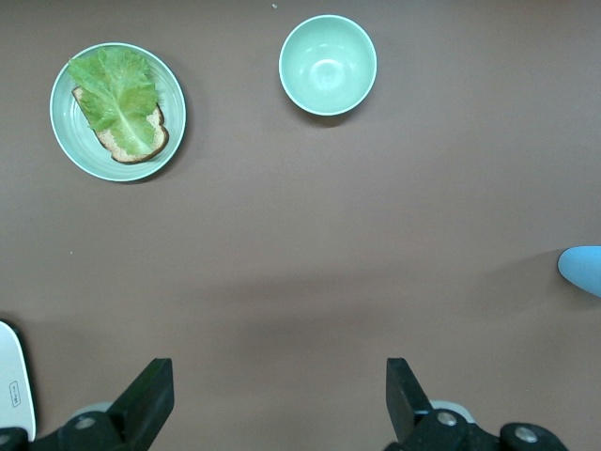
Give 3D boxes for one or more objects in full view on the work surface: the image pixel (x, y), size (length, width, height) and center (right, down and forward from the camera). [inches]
green bowl: [328, 63]; [5.2, 5.2, 1.6]; [1.5, -9.0, 21.0] in
green bowl: [72, 132]; [7.8, 7.8, 0.8]; [-10.7, -6.6, 21.6] in

